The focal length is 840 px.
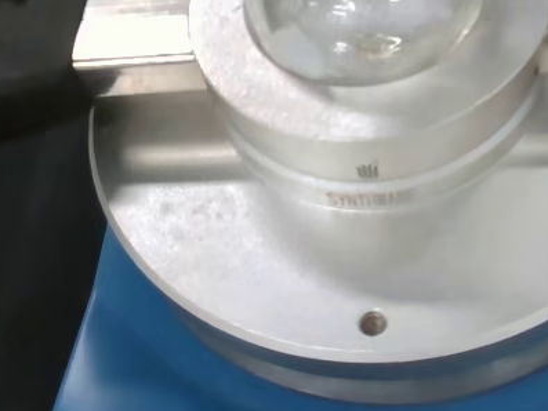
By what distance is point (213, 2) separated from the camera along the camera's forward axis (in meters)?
0.182

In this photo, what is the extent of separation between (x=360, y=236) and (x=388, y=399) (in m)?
0.037

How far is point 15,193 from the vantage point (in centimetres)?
31.4

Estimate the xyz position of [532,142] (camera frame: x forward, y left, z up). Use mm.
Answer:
(181, -56, 14)

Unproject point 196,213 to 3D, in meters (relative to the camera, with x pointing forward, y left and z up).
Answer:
(0.189, 0.017, -0.002)

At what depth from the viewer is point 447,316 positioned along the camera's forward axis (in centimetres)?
16.7

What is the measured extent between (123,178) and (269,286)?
45mm

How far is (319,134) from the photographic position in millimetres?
164

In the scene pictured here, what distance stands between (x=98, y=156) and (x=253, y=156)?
0.130 ft

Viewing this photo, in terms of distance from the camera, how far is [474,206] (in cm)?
17.7

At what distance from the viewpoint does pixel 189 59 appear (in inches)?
7.19

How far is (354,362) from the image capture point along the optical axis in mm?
166

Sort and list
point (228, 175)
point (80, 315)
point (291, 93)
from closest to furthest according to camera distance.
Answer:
point (291, 93), point (228, 175), point (80, 315)

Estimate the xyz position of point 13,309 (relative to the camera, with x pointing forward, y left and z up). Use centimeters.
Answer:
(29.1, 8.7, -3.5)

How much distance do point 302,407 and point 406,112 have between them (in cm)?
7.6

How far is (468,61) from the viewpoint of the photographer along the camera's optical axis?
164 millimetres

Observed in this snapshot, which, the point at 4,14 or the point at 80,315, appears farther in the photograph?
the point at 80,315

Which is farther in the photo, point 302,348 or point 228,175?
point 228,175

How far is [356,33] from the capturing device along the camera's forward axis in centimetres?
16.3

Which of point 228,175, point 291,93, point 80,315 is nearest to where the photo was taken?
point 291,93

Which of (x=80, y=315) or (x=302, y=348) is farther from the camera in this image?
(x=80, y=315)

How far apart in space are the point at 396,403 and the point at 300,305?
0.034 metres
